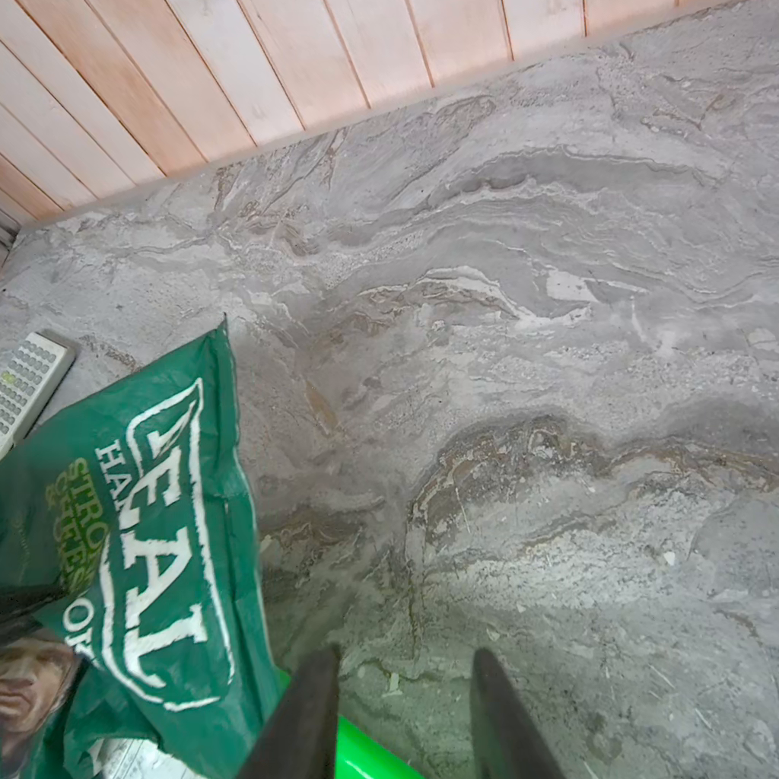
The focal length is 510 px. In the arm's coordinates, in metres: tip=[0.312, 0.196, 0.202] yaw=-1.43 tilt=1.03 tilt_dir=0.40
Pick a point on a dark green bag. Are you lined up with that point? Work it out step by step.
Dark green bag: at (115, 512)
Spot straight below the gripper: (559, 688)
Error right in the image ~ -0.164 m
Error up in the image ~ 0.062 m
Image right, in the arm's axes = (cos(yaw), sin(yaw)) = (cos(-1.43), sin(-1.43)) = (0.140, -0.990)
Image up, in the arm's axes = (-sin(yaw), cos(yaw)) = (0.990, 0.140)
Move = error right * image right + error up * image up = -0.164 * (0.140, -0.990) + 0.062 * (0.990, 0.140) = (0.038, 0.171) m
Target = tip + move = (0.312, 0.196) + (0.038, 0.171) = (0.350, 0.367) m
Distance to move = sqrt(0.038**2 + 0.171**2) = 0.175 m
Lined up (within 0.02 m)? 0.175 >= 0.02, so no
